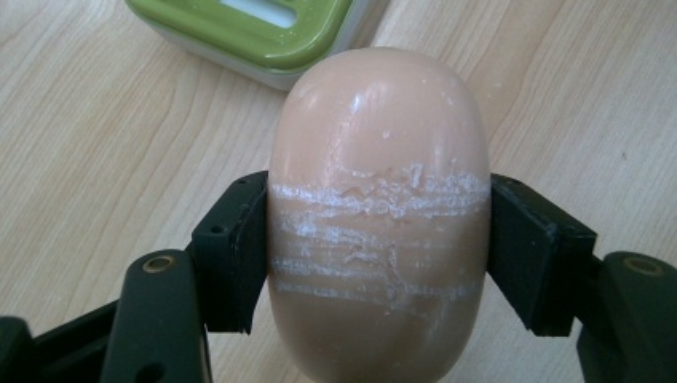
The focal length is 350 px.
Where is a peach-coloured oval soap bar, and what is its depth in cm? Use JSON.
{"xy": [379, 187], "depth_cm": 7.3}
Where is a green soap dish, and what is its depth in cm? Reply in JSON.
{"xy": [267, 37], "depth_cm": 12.9}
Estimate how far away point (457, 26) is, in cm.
15.6
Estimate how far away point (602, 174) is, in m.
0.149
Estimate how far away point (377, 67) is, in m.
0.080
